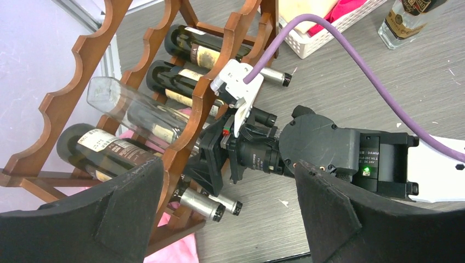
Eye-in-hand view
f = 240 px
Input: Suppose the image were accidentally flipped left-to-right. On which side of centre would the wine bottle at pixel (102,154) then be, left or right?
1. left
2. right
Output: 2
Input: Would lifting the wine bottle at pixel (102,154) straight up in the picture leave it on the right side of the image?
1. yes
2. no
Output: 2
